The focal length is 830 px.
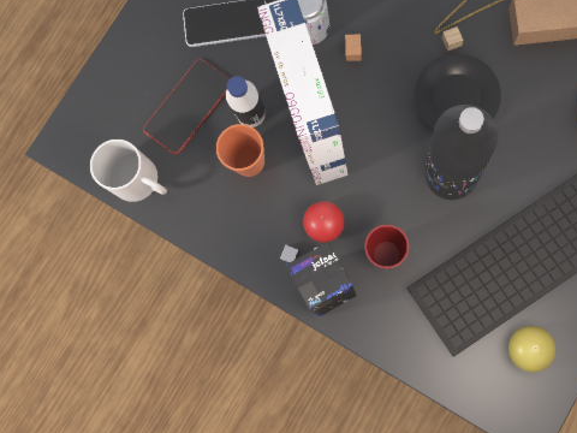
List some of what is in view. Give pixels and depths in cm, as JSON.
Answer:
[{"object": "jar", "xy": [311, 9], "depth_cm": 129.2}, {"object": "box", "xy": [553, 16], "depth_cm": 130.9}, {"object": "mug", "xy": [122, 168], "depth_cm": 139.8}, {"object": "block", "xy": [352, 47], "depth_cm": 136.4}]

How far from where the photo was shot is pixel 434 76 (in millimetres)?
1359

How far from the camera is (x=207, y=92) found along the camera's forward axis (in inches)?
55.14

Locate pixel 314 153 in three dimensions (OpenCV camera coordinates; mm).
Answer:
(37, -89, 1167)

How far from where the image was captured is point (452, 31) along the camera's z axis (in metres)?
1.353

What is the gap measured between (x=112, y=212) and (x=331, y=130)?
137.5 centimetres

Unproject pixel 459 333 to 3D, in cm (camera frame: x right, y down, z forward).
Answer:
(26.8, 18.4, 127.8)

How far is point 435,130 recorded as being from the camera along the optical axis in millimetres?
1111

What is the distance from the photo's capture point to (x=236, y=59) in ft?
4.638

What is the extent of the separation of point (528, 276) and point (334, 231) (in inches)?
12.32

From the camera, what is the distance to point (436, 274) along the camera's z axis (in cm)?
129.5

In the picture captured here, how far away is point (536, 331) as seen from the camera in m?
1.225

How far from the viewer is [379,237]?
1290mm
